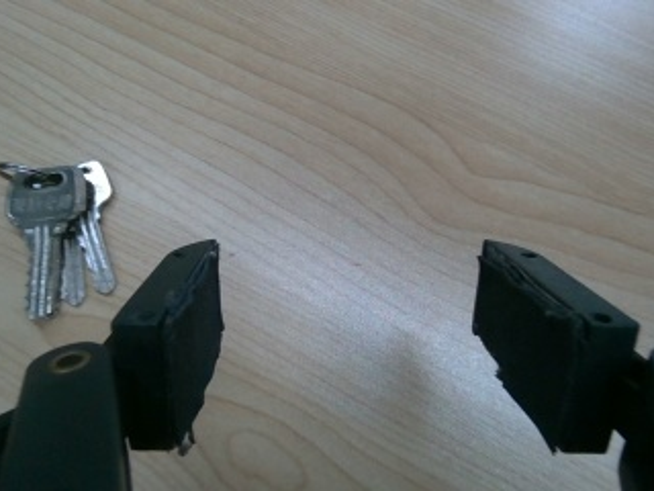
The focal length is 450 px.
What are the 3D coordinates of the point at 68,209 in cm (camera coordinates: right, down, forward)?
(-8.6, -1.2, 14.5)

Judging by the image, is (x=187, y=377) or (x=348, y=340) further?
(x=348, y=340)

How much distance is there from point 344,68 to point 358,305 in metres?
0.10

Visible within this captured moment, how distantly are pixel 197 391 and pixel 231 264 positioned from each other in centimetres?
7.3

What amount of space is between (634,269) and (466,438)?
8.3cm

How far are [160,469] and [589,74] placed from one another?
0.21 m

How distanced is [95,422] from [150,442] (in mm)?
19

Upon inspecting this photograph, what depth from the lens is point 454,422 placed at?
13.3 centimetres

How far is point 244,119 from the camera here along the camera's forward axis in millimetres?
173

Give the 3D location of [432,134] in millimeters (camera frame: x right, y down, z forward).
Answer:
(40, -43, 172)

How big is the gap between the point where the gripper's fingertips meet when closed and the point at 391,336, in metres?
0.04

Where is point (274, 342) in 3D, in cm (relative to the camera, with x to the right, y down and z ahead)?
(-1.7, 3.1, 14.1)

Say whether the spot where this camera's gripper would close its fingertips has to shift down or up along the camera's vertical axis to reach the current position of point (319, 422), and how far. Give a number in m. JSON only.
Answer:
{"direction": "down", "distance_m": 0.046}

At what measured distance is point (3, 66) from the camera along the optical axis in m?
0.18

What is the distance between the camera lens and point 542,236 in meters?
0.16

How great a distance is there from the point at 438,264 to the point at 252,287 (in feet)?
0.21

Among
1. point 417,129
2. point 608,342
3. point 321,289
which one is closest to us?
point 608,342

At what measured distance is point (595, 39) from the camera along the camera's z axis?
19.1 centimetres

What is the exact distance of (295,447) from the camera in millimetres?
129

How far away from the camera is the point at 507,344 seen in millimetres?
89

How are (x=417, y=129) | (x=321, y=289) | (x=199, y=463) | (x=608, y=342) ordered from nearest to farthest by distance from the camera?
1. (x=608, y=342)
2. (x=199, y=463)
3. (x=321, y=289)
4. (x=417, y=129)

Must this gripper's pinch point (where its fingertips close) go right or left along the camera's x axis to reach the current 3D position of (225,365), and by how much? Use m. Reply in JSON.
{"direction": "left", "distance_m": 0.036}

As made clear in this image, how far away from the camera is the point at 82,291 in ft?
0.48

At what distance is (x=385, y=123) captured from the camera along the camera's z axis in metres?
0.17

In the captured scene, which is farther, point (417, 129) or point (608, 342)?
point (417, 129)

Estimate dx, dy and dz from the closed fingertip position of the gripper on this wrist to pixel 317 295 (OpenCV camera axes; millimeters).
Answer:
(-8, 10, 34)

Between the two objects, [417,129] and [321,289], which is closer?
[321,289]
